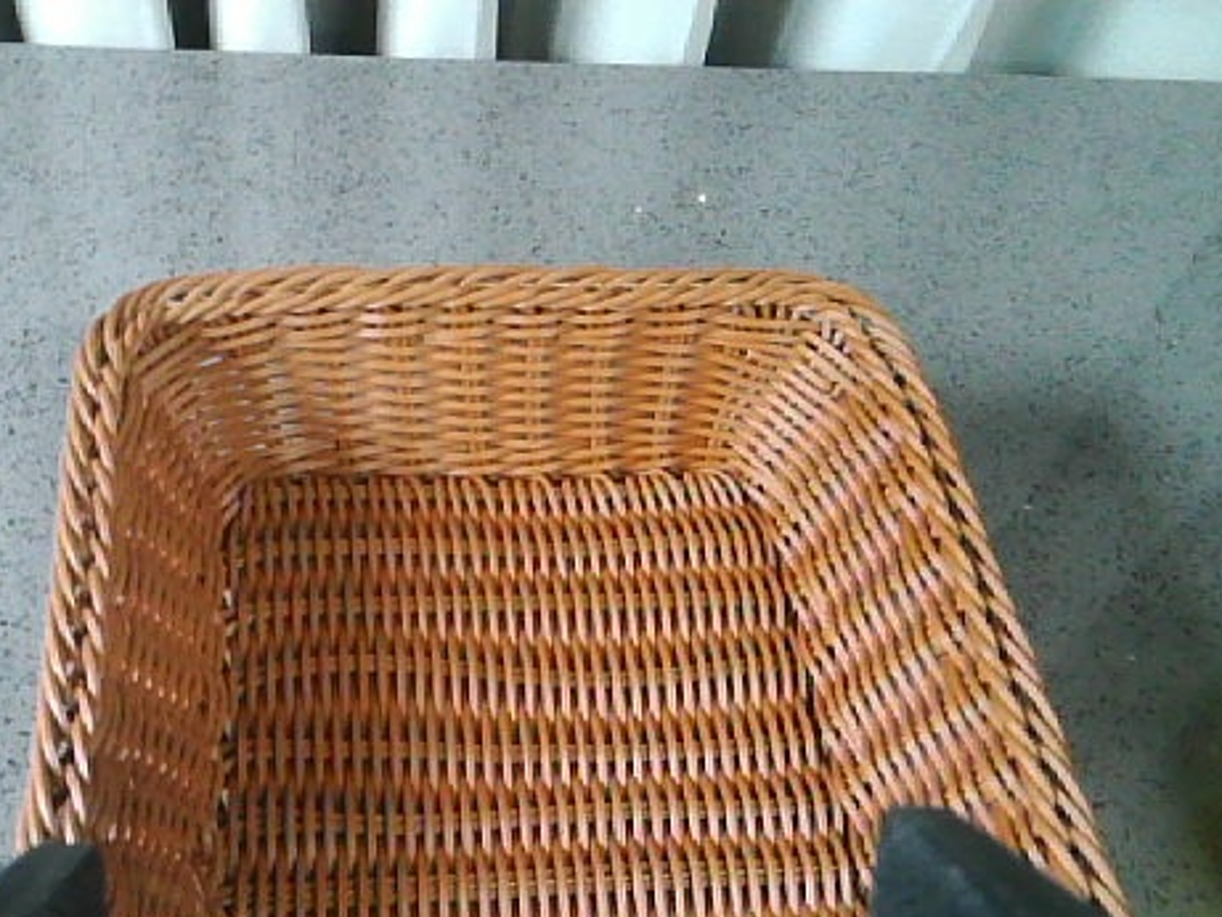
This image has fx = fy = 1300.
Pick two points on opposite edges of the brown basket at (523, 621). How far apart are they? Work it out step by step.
Real span ≈ 24.2 cm
Edge pixels: (32, 770), (1066, 767)
Span in the image = √((1066 − 32)² + (770 − 767)²) = 1034 px
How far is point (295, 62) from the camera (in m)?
0.552
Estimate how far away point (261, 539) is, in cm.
39.4
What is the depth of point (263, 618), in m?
0.378
